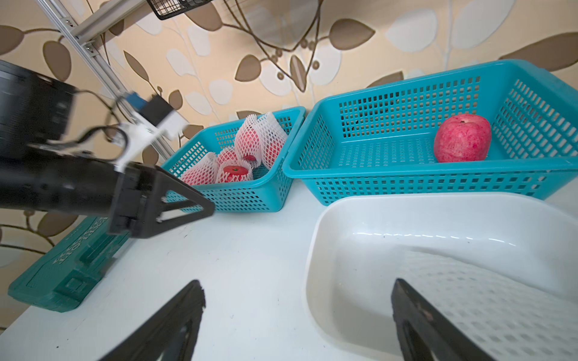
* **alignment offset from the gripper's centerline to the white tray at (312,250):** right by 21 mm, down by 91 mm
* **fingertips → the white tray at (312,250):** 149 mm
